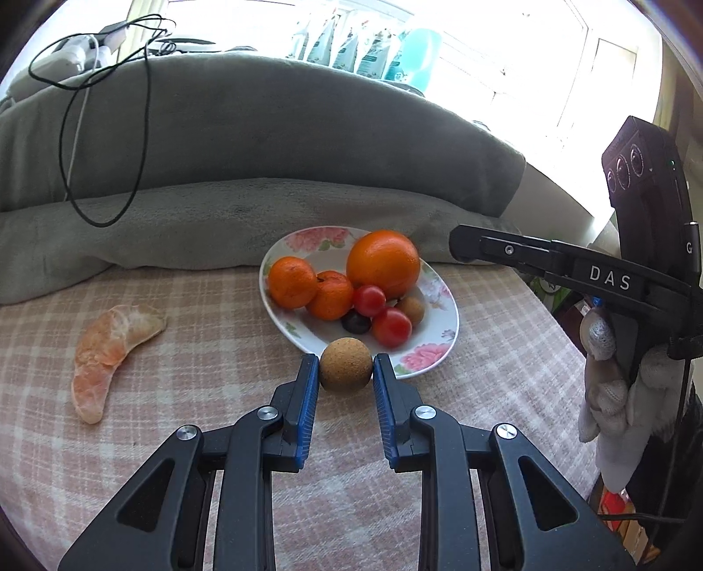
**How far away does the flowered plate located at (x=436, y=315) sit from the point where this was shot? I need it in centimeters.**
24.1

**Between the flowered plate located at (x=436, y=315) and the small round brown fruit located at (x=344, y=365), how far is it? I need it in centimeters.**
15.4

**which is deeper the dark fruit located at (x=356, y=322) or the pink checked cloth located at (x=198, y=351)**
dark fruit

**distance camera the small round brown fruit located at (x=344, y=365)
I need it in centimeters.**
11.3

**Identify whichever of the folded grey blanket located at (x=264, y=131) and the spot at (x=546, y=319) lies farther from the camera.**
spot at (x=546, y=319)

**If you measured from the camera, would the spot at (x=277, y=99) or the spot at (x=374, y=366) be closer?**
spot at (x=374, y=366)

**I'd like to know which is nearer the camera: the spot at (x=404, y=180) or the spot at (x=300, y=85).**
spot at (x=300, y=85)

**For this photo, is the spot at (x=402, y=290) or the spot at (x=296, y=444) closer to the camera?**
spot at (x=296, y=444)

